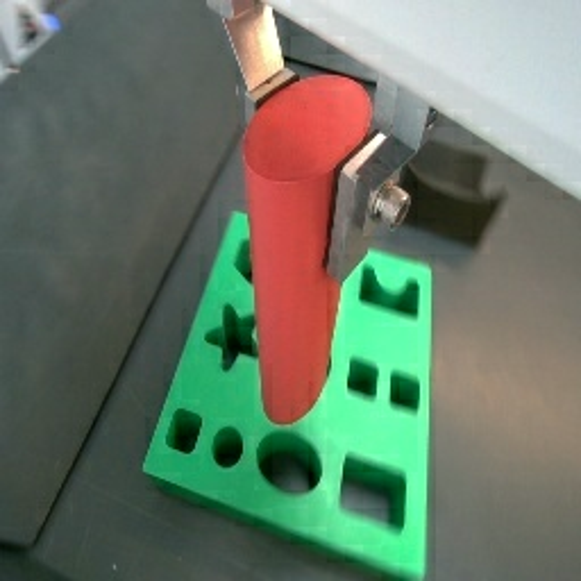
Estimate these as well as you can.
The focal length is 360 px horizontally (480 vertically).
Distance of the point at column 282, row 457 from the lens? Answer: I'd say 34.0 cm.
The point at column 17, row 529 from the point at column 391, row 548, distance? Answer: Best guess: 30.7 cm.
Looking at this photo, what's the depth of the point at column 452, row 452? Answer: Around 35.0 cm.
